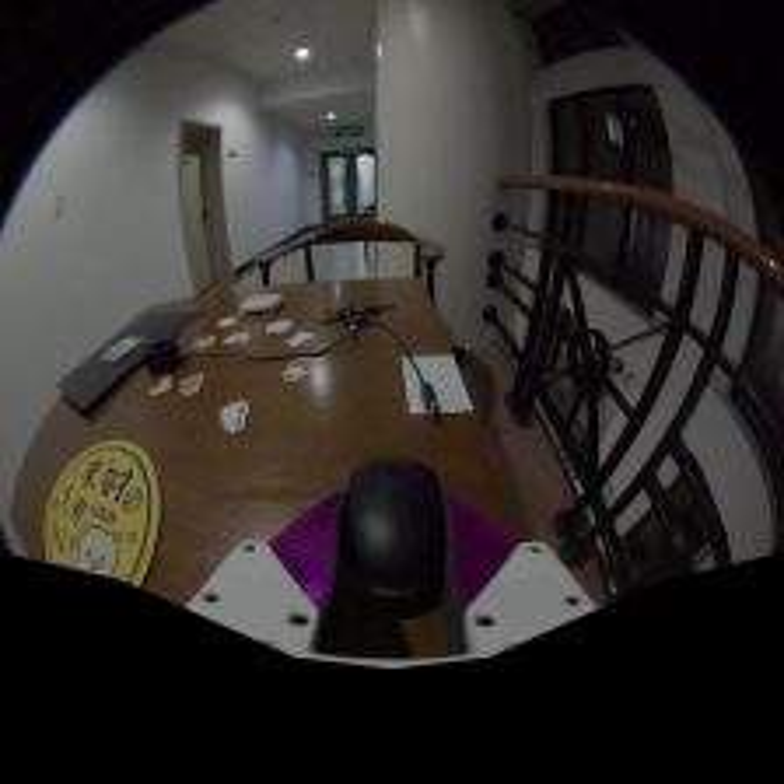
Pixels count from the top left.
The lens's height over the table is 18.5 centimeters.
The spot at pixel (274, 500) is 0.0 centimeters above the table.
